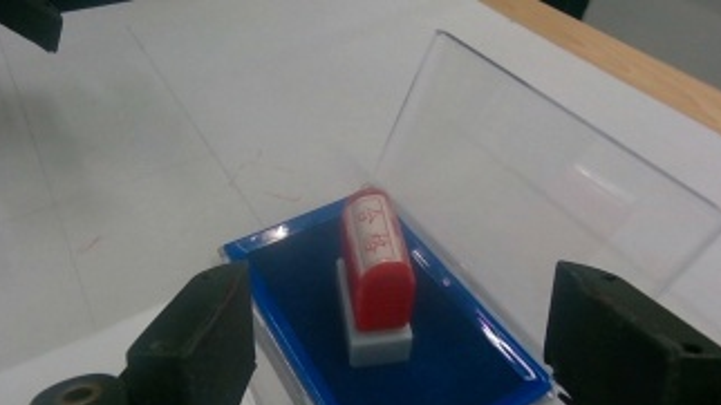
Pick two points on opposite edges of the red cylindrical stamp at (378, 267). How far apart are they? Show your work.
True size ≈ 5.1 cm
Edge pixels: (365, 189), (389, 328)
Size in pixels = √((389 − 365)² + (328 − 189)²) = 141 px
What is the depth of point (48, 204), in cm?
26.6
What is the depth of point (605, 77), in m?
0.372
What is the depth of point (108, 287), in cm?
23.2
